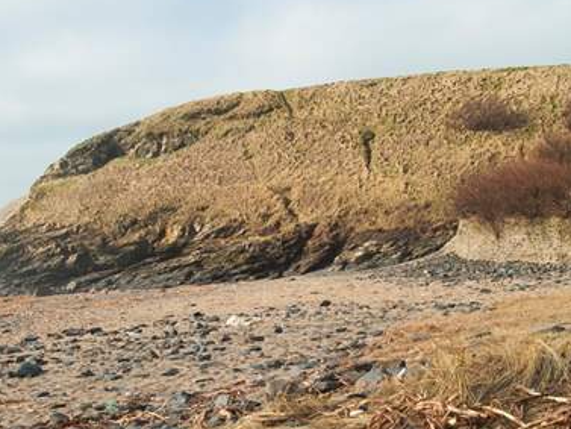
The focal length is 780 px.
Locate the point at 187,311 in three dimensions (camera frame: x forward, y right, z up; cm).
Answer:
(1469, -192, -189)

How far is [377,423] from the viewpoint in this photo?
3282 mm

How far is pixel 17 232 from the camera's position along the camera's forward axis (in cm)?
3599

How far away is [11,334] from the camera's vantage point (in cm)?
1267

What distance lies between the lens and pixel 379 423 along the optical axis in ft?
10.8

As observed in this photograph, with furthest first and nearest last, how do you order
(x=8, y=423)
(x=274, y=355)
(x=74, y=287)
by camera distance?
1. (x=74, y=287)
2. (x=274, y=355)
3. (x=8, y=423)

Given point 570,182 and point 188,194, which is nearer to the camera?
point 570,182

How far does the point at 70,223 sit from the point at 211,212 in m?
6.71

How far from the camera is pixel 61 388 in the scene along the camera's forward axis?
7195 mm

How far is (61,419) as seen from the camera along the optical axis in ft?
18.5

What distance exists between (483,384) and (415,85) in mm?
44021

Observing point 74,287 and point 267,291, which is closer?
point 267,291

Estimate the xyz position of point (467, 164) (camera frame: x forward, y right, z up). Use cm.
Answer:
(3701, 832, 215)

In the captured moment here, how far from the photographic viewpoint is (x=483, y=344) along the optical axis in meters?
4.50

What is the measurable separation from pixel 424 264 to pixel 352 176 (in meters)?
14.6

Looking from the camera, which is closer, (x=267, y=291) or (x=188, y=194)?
(x=267, y=291)

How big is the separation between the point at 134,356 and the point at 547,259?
1560cm

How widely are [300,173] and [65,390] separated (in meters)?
31.5

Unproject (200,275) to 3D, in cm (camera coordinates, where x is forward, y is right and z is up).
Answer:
(2932, -330, -238)

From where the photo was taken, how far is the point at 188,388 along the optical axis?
21.2 feet

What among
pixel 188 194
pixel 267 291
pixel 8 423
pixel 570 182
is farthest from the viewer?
pixel 188 194

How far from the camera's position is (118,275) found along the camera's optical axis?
30913mm

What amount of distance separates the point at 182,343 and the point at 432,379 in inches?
256
